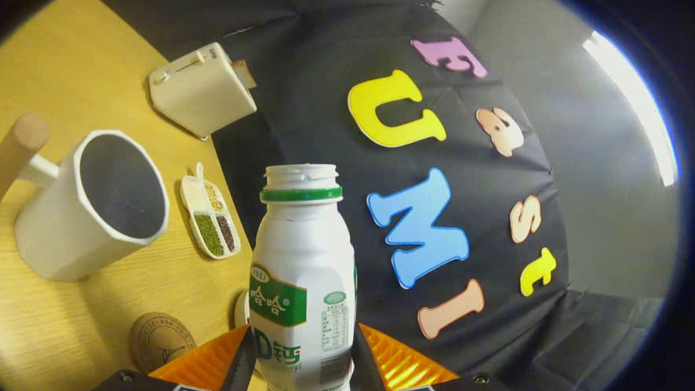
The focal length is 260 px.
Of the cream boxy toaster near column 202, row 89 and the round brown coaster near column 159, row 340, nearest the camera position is the round brown coaster.
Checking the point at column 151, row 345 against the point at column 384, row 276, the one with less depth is the point at column 151, row 345.
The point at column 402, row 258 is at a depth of 79 centimetres.
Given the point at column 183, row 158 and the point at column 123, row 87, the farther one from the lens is the point at column 183, row 158.
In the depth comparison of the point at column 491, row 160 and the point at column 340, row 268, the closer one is the point at column 340, row 268.
